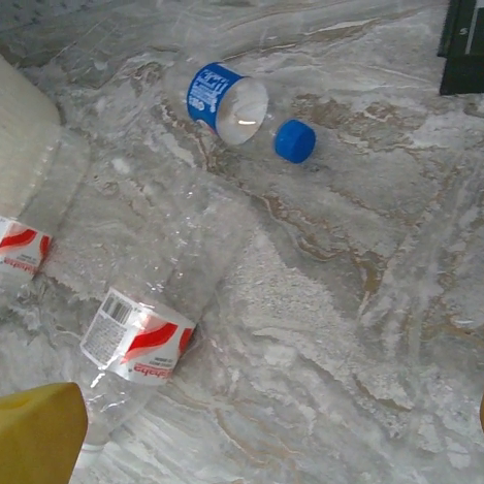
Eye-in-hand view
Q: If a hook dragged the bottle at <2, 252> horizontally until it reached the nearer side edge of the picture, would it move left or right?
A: Left
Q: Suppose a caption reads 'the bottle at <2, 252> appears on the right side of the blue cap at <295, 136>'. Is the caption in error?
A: Yes
